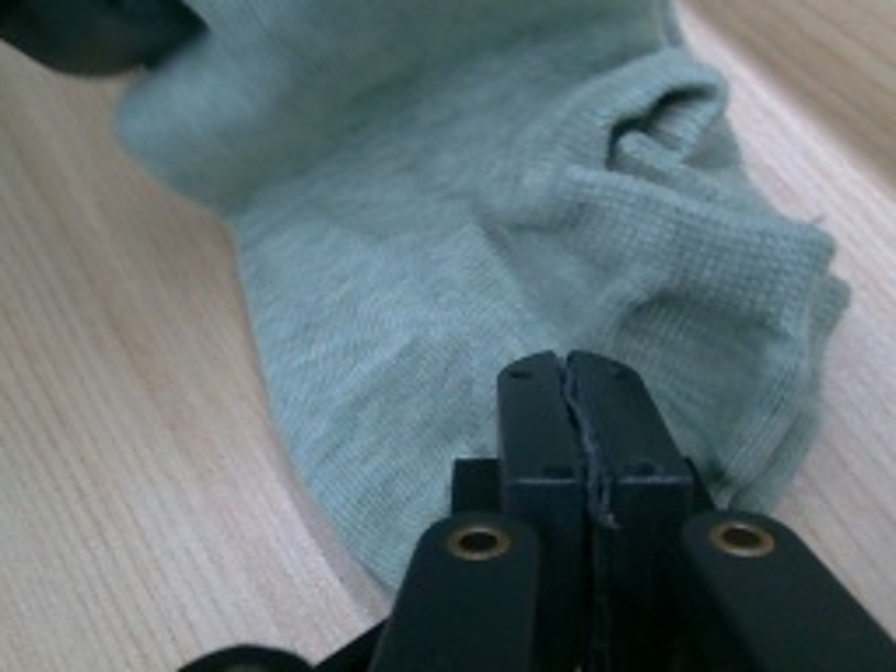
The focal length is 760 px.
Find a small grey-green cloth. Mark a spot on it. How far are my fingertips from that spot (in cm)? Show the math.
Where the fingertips would meet: pixel (555, 408), depth ≈ 11.2 cm
Small grey-green cloth: pixel (439, 110), depth ≈ 10.6 cm
Forward = object depth - fingertip depth = 10.6 - 11.2 = -0.6 cm
Right of the fingertips ≈ -1.7 cm
Down from the fingertips ≈ -4.2 cm
Distance = √(forward² + right² + down²) = √((-0.6)² + (-1.7)² + (-4.2)²) = 4.6 cm
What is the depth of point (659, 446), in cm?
7.1
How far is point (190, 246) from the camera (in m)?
0.138
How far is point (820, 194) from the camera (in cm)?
12.3
